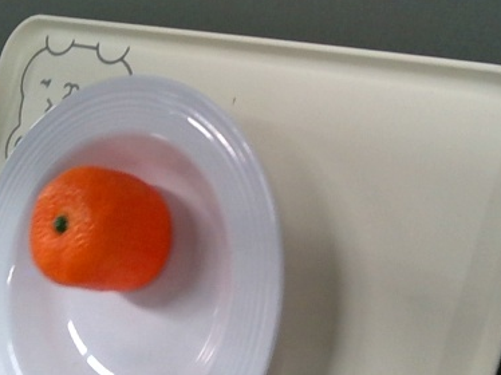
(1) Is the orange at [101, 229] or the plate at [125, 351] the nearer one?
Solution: Checking the orange at [101, 229] against the plate at [125, 351], the one with less depth is the orange.
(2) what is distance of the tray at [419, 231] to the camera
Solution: The depth of the tray at [419, 231] is 23.6 centimeters.
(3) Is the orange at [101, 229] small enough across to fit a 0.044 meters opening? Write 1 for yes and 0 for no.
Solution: 0
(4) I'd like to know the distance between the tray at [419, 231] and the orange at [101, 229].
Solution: In the real scene, the tray at [419, 231] and the orange at [101, 229] are separated by 15.3 centimeters, point to point.
